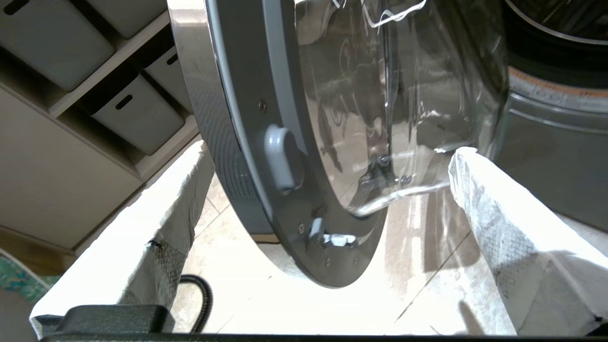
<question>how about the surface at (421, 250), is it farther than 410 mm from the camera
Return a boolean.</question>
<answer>True</answer>
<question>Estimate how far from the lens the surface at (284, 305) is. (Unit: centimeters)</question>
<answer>85.0 cm</answer>
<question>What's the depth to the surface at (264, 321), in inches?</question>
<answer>33.7 in</answer>
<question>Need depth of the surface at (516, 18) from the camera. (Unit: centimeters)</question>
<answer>53.8 cm</answer>
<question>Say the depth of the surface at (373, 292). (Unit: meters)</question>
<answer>0.764 m</answer>
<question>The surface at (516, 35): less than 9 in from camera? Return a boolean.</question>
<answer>False</answer>
